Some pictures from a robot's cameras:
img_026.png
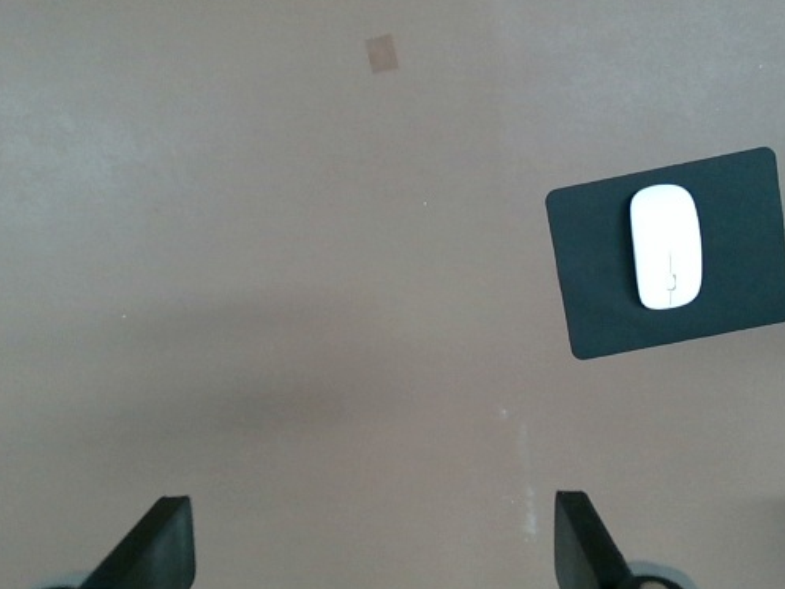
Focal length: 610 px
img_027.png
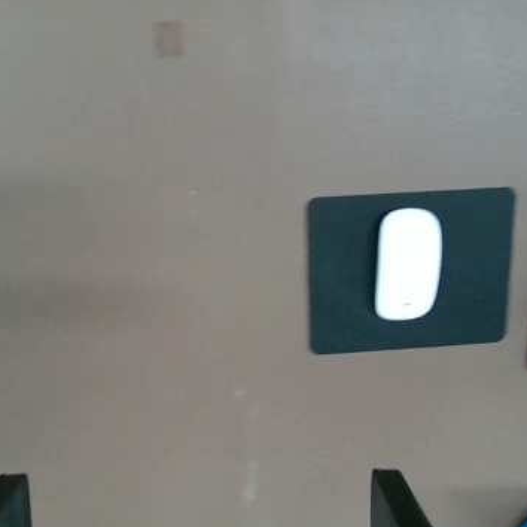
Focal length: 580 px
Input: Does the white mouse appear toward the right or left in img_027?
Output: Right
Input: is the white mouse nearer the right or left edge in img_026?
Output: Right
